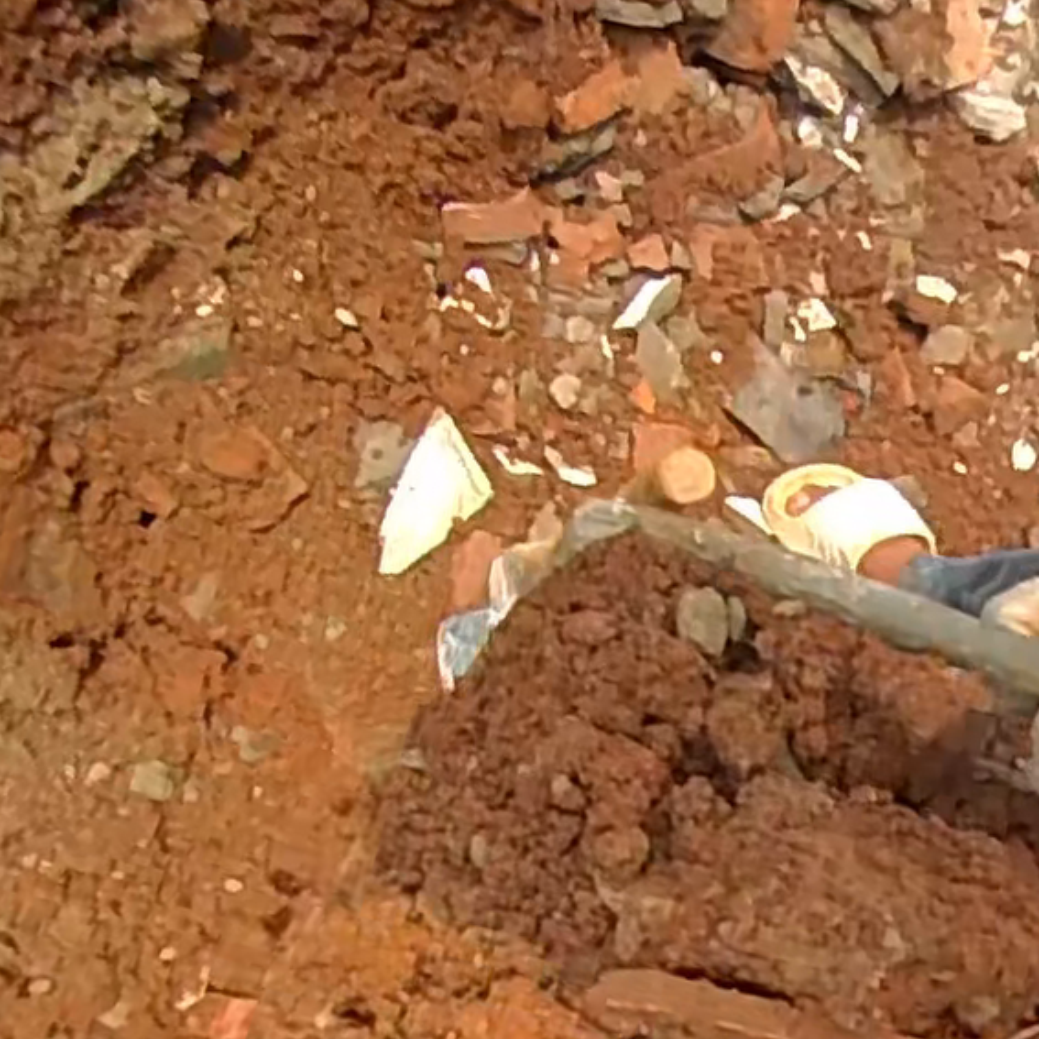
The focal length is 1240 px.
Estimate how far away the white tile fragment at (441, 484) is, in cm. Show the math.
Edge pixels: (468, 444), (380, 575)
True size ≈ 15.0 cm
Size in the image = sqrt((468 - 380)^2 + (575 - 444)^2) = 158 px
Distance = focal length * true size / size in the image = 1240 * 15.0 / 158 = 117.7 cm
